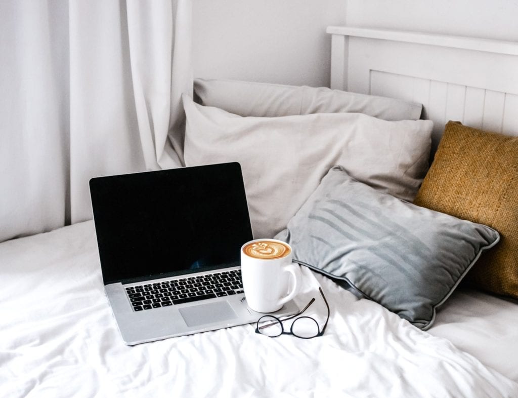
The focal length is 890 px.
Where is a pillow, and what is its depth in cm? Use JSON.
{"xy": [305, 155], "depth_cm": 215.1}
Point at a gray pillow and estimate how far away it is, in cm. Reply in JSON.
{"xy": [297, 101], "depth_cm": 232.5}
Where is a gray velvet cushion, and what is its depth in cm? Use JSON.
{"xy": [386, 245], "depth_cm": 185.2}
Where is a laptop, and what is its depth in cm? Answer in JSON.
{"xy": [173, 250], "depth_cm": 197.8}
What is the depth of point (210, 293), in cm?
186.4
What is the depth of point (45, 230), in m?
2.235
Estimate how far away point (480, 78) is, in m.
2.136
